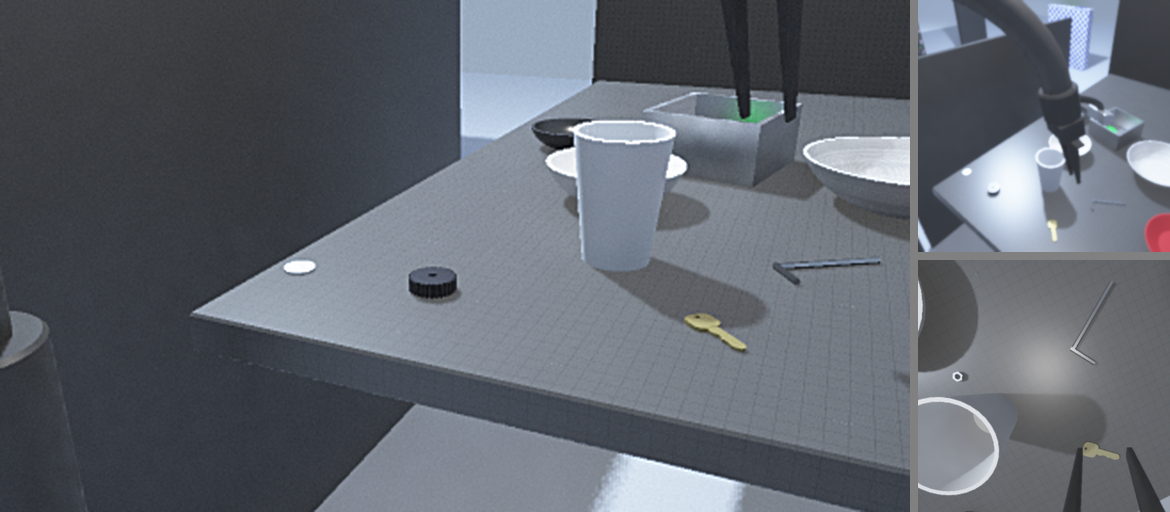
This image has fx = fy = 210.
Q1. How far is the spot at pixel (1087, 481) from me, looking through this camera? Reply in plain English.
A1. I'd say 10.2 inches.

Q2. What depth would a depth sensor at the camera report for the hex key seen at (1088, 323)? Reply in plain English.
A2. Somewhere near 9.3 inches.

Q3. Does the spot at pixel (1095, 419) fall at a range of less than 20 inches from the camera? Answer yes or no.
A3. Yes

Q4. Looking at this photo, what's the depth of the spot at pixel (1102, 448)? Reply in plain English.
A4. Its depth is about 9.9 inches.

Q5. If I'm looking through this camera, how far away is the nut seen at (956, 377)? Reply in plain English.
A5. About 10.4 inches.

